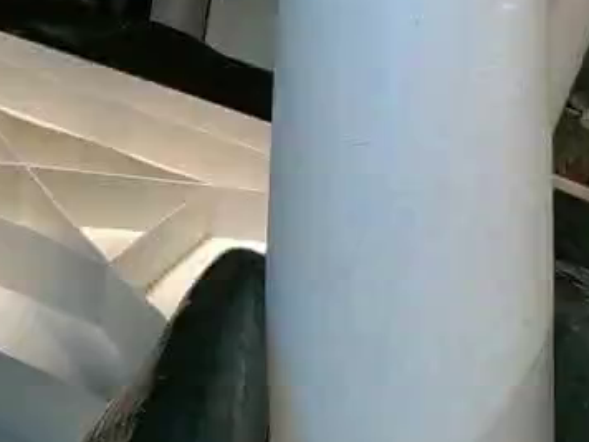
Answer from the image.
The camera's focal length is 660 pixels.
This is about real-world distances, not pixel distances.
Euclidean distance the point at (383,290) to the point at (558,422):
3 cm
Euclidean distance the point at (212,361) to the point at (392,136):
3 cm
Euclidean distance the point at (487,149) to the point at (306,164):
2 cm
measured depth of the point at (487,149):
8 cm
the point at (212,361) depth from viewpoint:
7 cm
the point at (392,136) depth value:
8 cm
